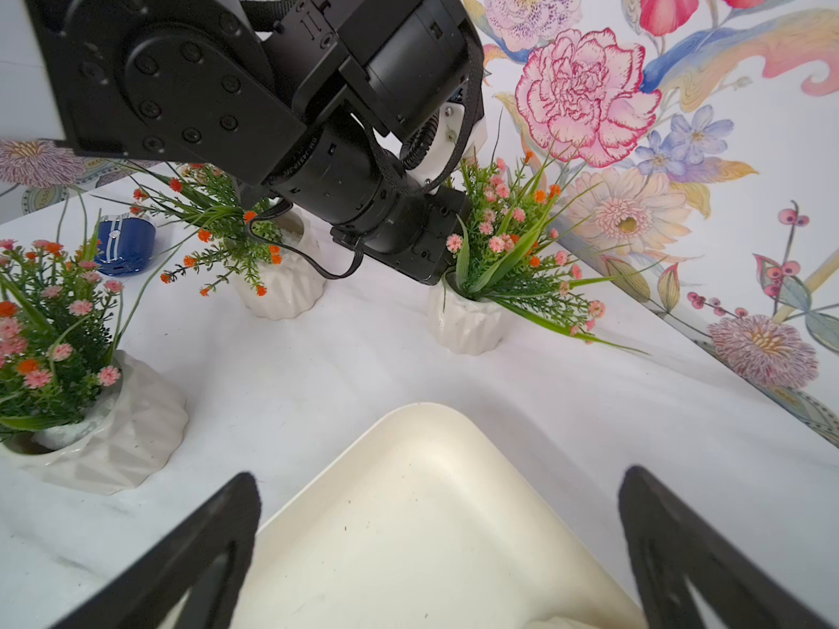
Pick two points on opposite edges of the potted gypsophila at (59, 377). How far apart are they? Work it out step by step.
Actual size ≈ 15.4 cm
Edge pixels: (59, 243), (59, 484)
Size in pixels = 484 − 243 = 241 px
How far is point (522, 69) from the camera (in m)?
0.420
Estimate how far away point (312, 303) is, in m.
0.393
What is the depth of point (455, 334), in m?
0.350
